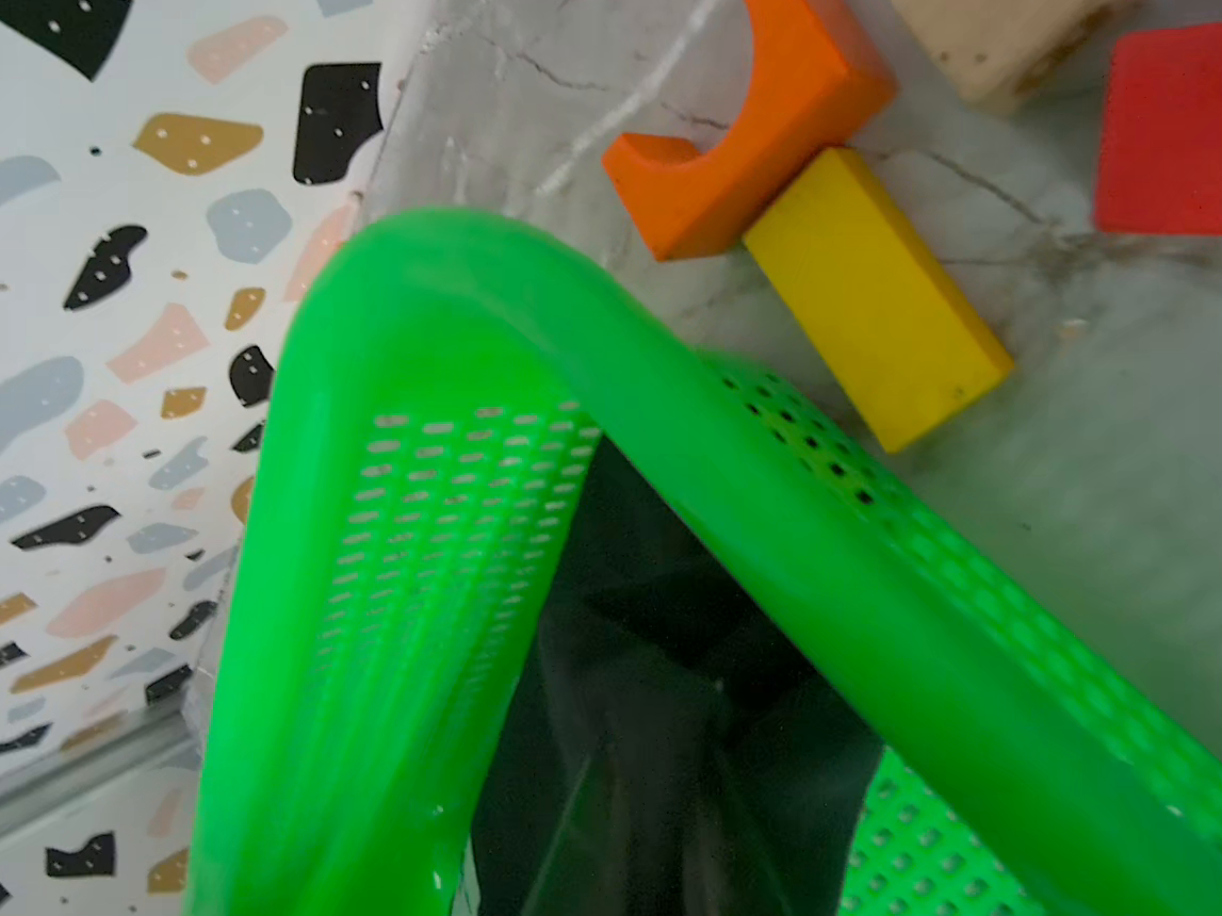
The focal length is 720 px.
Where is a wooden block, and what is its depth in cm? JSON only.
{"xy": [911, 353], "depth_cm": 15.3}
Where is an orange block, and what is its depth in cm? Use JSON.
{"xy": [690, 193], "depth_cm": 16.2}
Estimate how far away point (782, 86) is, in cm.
14.5
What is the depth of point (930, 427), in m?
0.15
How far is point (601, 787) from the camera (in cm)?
8.3
